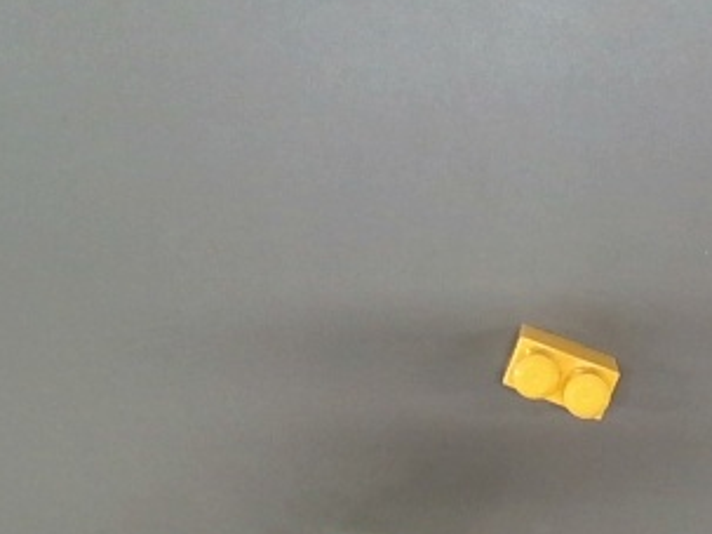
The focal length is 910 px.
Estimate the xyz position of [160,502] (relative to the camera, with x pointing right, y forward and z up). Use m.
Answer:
(-0.122, 0.612, -0.151)

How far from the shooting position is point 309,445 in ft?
1.931

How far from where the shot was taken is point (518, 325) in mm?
554

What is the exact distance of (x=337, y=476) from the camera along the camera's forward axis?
588 millimetres

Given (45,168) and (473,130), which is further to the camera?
(45,168)

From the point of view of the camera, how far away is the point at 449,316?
0.560 meters

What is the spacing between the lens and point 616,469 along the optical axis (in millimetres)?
556

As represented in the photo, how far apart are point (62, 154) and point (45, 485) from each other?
212mm

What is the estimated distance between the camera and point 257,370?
0.587m

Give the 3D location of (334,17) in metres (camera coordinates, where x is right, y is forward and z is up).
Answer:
(-0.011, 0.546, 0.147)

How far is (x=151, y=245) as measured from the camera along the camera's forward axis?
0.587 m

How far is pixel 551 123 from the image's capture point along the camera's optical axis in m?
0.532

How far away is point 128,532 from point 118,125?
25.9 centimetres

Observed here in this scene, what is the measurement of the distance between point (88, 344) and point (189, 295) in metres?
0.072

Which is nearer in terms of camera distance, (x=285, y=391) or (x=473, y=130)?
(x=473, y=130)

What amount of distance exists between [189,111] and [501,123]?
187mm

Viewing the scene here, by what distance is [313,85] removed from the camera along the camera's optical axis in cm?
55.4

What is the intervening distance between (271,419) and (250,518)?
2.67 inches

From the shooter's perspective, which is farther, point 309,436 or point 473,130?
point 309,436

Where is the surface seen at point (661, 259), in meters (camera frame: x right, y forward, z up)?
(0.185, 0.532, 0.004)

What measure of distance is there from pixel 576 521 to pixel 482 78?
0.927 ft
